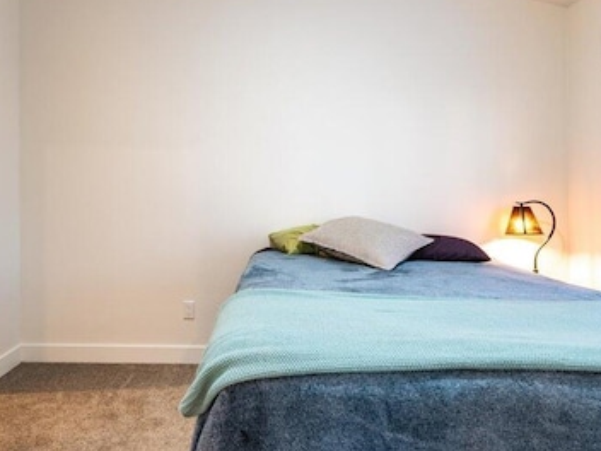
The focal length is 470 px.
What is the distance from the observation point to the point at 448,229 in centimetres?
294

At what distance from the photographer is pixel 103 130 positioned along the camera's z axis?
2773 mm

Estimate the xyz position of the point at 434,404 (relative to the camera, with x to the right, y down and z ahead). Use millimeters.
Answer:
(265, 342, 933)

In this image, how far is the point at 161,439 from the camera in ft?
6.62

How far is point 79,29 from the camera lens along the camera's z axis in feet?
8.91

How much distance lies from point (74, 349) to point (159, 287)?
0.58 meters

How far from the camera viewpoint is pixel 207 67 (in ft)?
9.05

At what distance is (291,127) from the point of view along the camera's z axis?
2819 mm

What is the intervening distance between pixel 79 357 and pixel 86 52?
1764mm

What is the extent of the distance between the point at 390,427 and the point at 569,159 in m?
2.71

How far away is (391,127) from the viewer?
2.88 m

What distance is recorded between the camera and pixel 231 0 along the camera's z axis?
274 centimetres

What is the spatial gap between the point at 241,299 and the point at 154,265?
1.54 metres

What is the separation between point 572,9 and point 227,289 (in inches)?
113

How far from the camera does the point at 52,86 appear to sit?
2.74 m

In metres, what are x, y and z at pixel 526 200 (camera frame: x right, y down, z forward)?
(1.50, -0.17, 2.96)

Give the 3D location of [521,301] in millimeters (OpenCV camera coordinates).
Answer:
(714, 238, 1480)

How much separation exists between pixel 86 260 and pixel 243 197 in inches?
37.9
